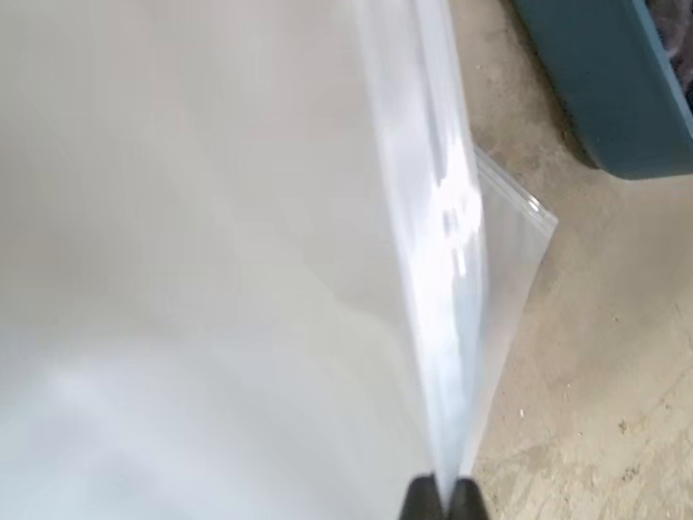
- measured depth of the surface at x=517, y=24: 31.1 cm
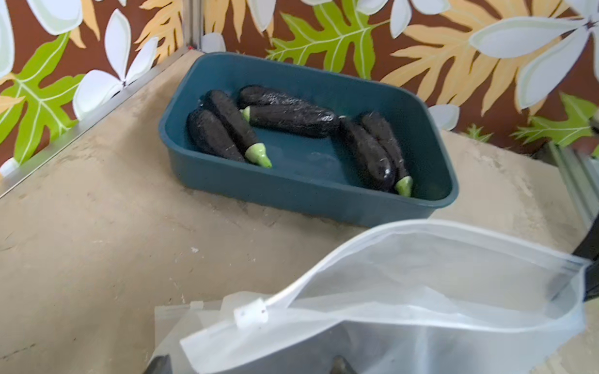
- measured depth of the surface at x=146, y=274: 30.8 cm
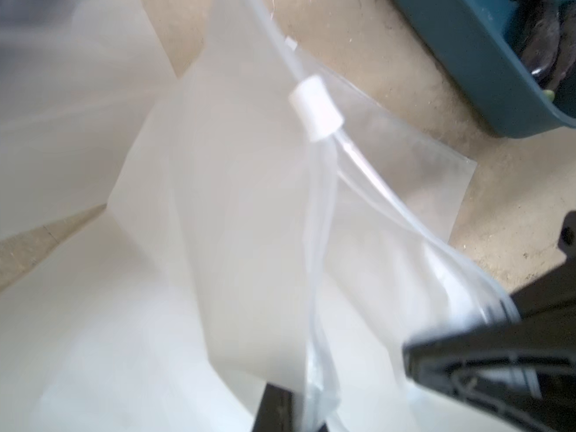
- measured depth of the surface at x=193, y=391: 22.0 cm
